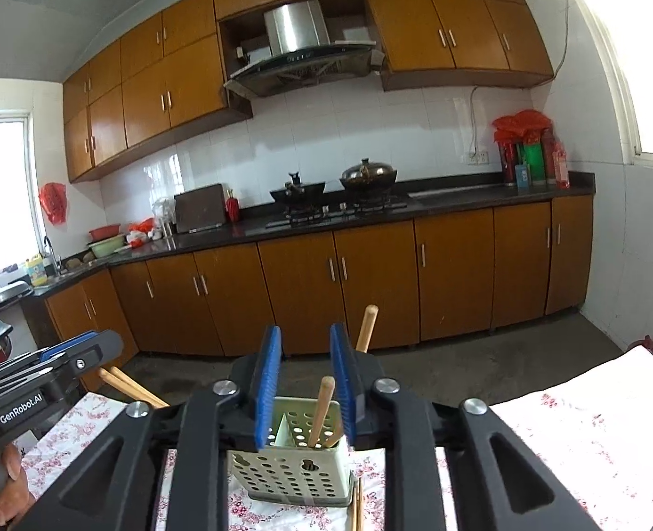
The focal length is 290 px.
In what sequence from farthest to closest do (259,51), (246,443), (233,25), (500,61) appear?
(259,51), (233,25), (500,61), (246,443)

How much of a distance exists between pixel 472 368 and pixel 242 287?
126.6cm

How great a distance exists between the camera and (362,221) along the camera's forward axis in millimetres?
1319

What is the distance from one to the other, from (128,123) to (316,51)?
4.391 feet

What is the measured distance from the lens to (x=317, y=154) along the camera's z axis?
5.891 ft

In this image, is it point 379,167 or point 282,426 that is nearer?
point 282,426

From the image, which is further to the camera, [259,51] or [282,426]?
[259,51]

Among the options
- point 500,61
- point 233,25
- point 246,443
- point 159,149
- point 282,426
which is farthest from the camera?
point 159,149

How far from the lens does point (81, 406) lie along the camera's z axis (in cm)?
42.1

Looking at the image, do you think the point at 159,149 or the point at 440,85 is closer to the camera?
the point at 440,85

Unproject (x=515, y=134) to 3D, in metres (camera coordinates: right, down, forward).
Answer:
(1.199, -0.800, 1.394)

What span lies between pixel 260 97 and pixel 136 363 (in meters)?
2.086

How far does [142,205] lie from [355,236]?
6.048 ft

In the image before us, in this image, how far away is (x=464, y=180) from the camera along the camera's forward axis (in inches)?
67.47

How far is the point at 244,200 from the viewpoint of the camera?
193.5cm

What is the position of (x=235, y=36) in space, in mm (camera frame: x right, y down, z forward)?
(-595, -1570, 1461)

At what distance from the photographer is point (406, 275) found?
1.382m

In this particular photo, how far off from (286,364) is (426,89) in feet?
6.364

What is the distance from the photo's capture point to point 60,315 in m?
1.130

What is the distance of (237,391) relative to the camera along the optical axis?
75mm

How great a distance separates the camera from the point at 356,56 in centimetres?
126.9

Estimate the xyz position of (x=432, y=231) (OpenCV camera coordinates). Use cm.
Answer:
(50.2, -15.8, 129.9)

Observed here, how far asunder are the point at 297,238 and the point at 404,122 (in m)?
1.066
